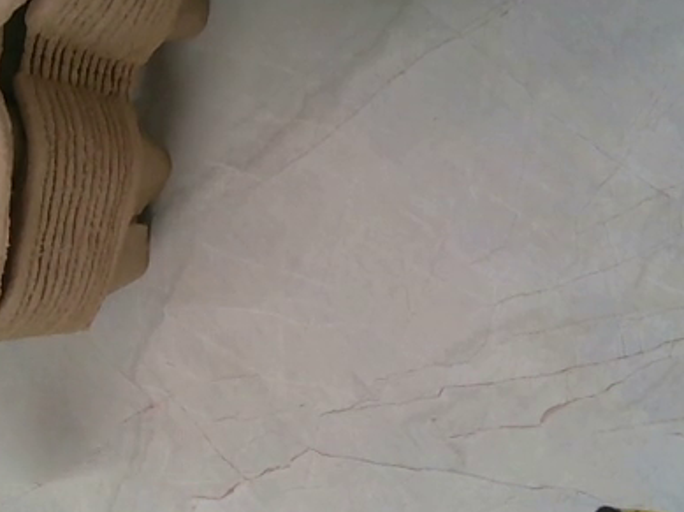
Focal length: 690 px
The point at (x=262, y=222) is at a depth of 279 millimeters.
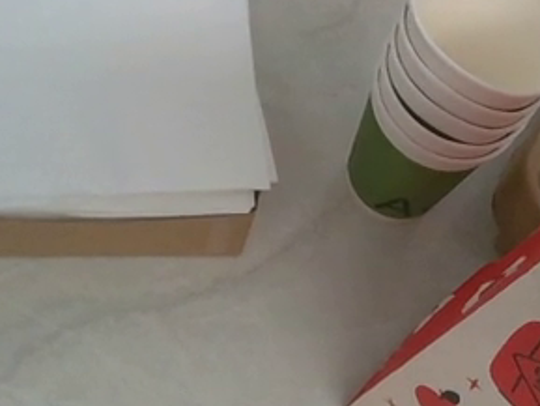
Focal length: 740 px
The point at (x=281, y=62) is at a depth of 523 millimeters.
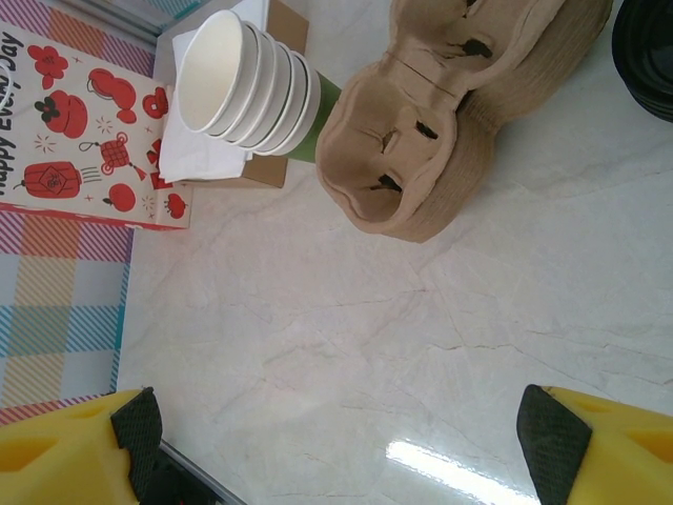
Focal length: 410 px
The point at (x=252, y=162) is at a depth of 457 millimeters.
